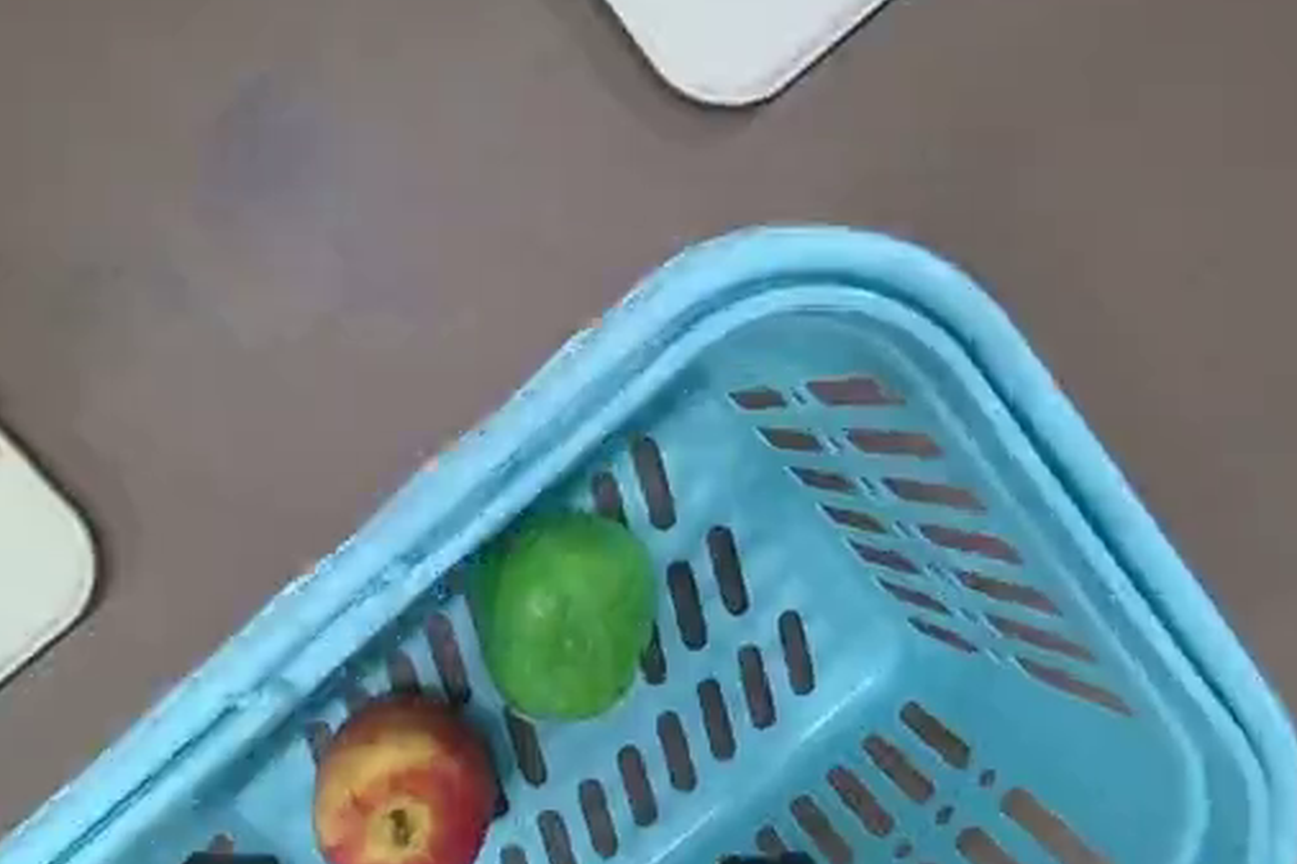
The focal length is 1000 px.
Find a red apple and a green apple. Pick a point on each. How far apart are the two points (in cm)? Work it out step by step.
Red apple: pixel (406, 796), depth: about 35.0 cm
Green apple: pixel (567, 611), depth: about 33.2 cm
Gap across the image: about 8.7 cm
Depth gap = 35.0 - 33.2 = 1.8 cm
Total distance = sqrt(gap across the image^2 + depth gap^2) = sqrt(8.7^2 + 1.8^2) = 8.9 cm
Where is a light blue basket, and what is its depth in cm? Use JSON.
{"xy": [1034, 439], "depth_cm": 22.6}
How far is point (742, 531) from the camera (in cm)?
40.2
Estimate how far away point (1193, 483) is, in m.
0.42
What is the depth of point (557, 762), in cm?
41.6
